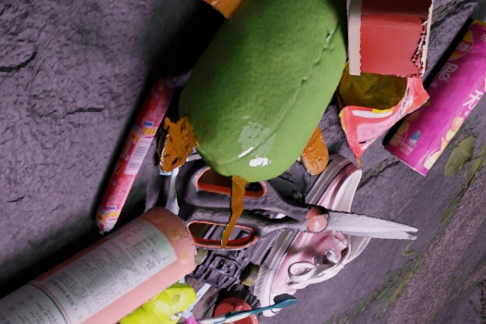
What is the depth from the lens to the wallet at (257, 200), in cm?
84.0
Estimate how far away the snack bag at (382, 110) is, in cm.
99.2
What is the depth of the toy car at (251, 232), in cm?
79.8
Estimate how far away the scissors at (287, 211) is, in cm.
76.3
